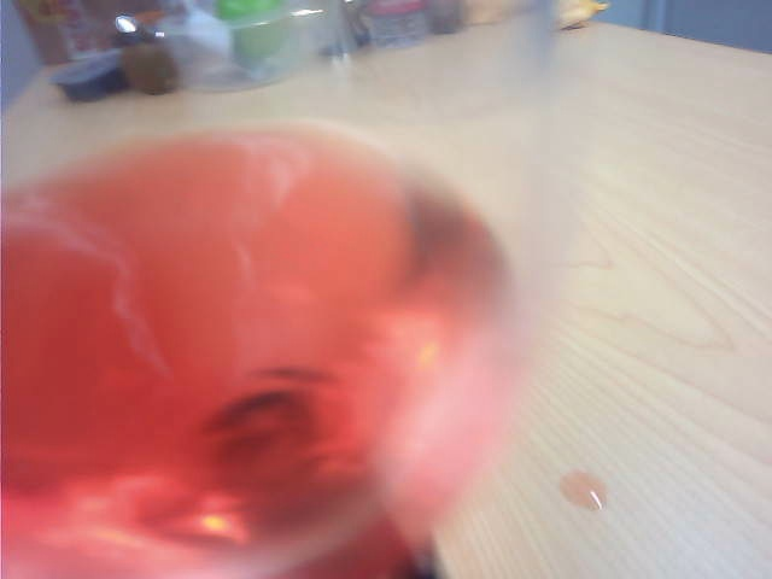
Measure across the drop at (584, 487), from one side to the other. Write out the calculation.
Actual span ≈ 1.2 cm
Edge pixels: (579, 506), (588, 473)
Span in the image = √((588 − 579)² + (506 − 473)²) = 34 px
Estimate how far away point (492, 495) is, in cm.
17.8
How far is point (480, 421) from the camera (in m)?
0.21
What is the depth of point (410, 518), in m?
0.18
